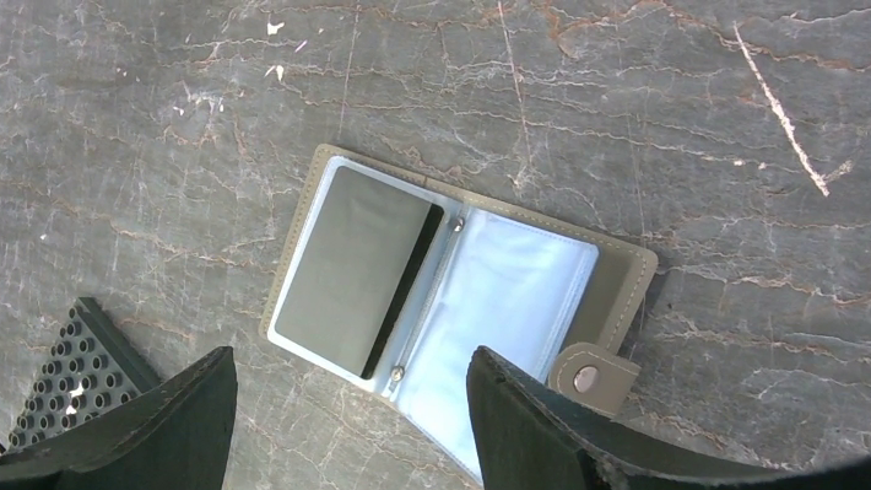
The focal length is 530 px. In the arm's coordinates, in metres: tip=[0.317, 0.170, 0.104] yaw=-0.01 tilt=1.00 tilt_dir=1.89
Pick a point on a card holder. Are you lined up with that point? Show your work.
Card holder: at (461, 257)
Where the gripper would land if it went straight down: (442, 342)
Gap right in the picture ~ 0.008 m
Gap up in the picture ~ 0.035 m
Picture right, in the arm's axes = (cos(yaw), sin(yaw)) = (cos(-0.01), sin(-0.01)) = (1.000, -0.010)
Picture up, in the arm's axes = (-sin(yaw), cos(yaw)) = (0.010, 1.000)
Move = gap right * picture right + gap up * picture up = 0.008 * (1.000, -0.010) + 0.035 * (0.010, 1.000) = (0.008, 0.035) m
New position = tip + move = (0.317, 0.170) + (0.008, 0.035) = (0.325, 0.205) m
Distance to move = sqrt(0.008**2 + 0.035**2) = 0.036 m
Lined up (within 0.02 m)? 0.036 >= 0.02, so no
